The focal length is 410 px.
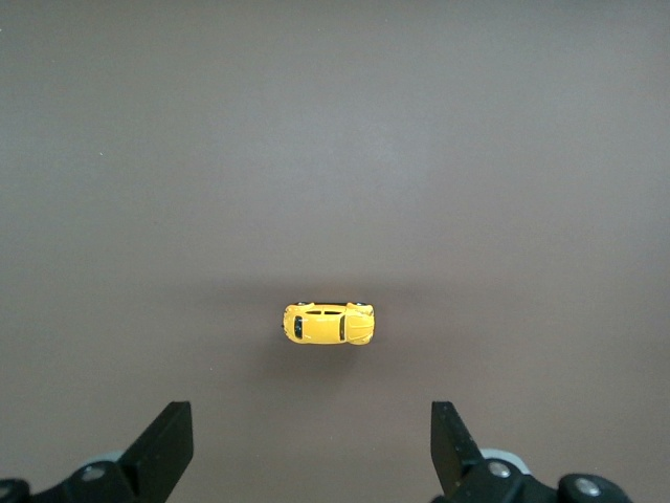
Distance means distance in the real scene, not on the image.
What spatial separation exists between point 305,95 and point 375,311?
26.4 cm

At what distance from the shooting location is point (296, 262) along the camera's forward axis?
1.586 feet

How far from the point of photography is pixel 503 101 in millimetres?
460

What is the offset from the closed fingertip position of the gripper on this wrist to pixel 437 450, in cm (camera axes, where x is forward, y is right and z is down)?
(-2.3, 4.5, 0.6)

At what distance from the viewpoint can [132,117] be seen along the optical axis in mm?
465

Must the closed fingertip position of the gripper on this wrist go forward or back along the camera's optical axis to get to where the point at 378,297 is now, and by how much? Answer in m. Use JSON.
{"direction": "forward", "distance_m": 0.323}

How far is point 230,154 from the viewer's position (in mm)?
469

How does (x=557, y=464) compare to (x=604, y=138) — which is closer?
(x=604, y=138)

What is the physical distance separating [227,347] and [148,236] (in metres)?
0.164

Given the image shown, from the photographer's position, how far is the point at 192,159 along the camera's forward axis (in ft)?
1.543

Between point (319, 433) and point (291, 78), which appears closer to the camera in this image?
point (291, 78)

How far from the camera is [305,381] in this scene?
0.499m

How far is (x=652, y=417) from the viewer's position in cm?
50.2

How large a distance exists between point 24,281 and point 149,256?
0.156m

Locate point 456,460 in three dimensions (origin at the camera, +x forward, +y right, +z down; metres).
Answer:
(0.114, 0.034, 0.058)

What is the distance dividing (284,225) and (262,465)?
0.999ft

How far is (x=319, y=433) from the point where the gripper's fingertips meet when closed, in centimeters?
37.8

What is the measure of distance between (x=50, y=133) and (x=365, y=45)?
1.238 feet

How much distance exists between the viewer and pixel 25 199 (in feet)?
1.560

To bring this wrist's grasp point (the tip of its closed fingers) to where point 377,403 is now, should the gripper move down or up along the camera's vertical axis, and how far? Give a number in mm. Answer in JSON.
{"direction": "down", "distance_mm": 121}

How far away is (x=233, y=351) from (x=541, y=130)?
447mm

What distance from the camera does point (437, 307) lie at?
488 millimetres

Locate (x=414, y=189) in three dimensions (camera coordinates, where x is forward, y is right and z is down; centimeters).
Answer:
(47.2, 8.8, -7.8)

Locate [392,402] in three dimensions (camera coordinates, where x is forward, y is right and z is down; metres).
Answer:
(0.501, 0.067, 0.182)
